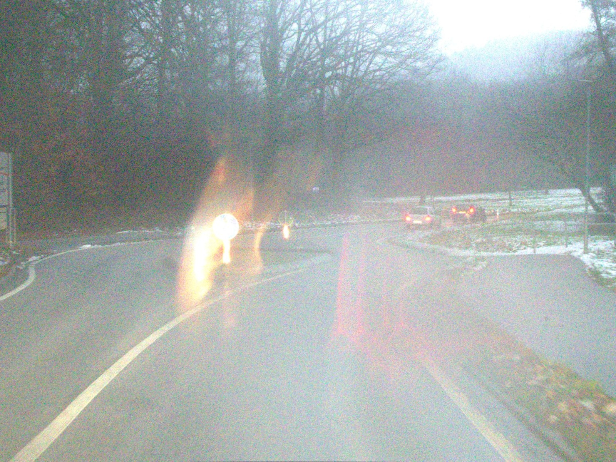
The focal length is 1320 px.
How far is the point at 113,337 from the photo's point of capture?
1554 cm

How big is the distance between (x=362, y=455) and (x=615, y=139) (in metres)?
60.3

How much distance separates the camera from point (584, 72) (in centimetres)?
7193

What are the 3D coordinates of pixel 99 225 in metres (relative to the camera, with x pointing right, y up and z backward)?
(-9.66, 0.27, -61.06)

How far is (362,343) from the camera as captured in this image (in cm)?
1452

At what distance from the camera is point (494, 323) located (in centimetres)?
1561

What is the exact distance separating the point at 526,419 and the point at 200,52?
3131 centimetres

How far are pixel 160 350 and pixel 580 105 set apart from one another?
48.3 m

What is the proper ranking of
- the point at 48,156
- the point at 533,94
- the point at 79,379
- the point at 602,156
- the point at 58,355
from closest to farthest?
the point at 79,379 → the point at 58,355 → the point at 48,156 → the point at 602,156 → the point at 533,94

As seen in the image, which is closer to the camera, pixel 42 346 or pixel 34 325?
pixel 42 346

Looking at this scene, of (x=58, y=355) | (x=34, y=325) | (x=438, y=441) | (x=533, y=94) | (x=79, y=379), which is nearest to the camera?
(x=438, y=441)

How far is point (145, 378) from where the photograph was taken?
11709 millimetres

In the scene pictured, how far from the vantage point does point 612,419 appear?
8826mm

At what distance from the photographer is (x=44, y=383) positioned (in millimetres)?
11475

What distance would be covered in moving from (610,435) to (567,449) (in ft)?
1.04

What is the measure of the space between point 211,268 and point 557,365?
759 inches

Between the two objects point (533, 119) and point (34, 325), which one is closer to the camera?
point (34, 325)

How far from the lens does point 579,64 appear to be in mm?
72265

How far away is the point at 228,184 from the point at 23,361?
56.4 ft

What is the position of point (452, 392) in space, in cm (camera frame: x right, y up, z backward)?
(121, -134, -1107)

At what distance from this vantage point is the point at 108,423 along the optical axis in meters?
9.36

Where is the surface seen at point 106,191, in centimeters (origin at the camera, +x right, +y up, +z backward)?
(-936, 184, -6101)

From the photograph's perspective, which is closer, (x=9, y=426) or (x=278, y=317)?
(x=9, y=426)
